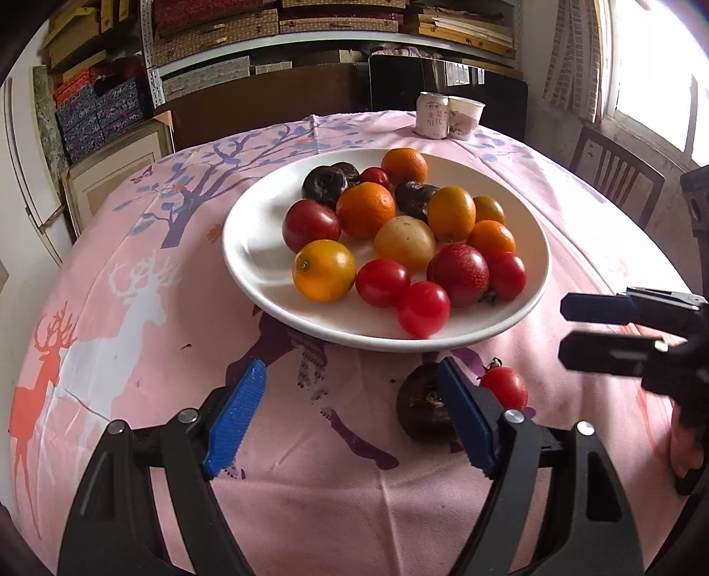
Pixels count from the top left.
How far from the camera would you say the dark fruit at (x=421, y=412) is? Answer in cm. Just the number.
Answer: 11.2
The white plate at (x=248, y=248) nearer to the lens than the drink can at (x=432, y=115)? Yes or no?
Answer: Yes.
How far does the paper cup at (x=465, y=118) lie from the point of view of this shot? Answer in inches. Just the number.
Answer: 16.1
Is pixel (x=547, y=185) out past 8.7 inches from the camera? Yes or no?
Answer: Yes.
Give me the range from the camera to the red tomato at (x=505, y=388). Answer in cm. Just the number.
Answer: 10.9
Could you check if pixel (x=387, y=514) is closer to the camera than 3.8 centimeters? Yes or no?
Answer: No.
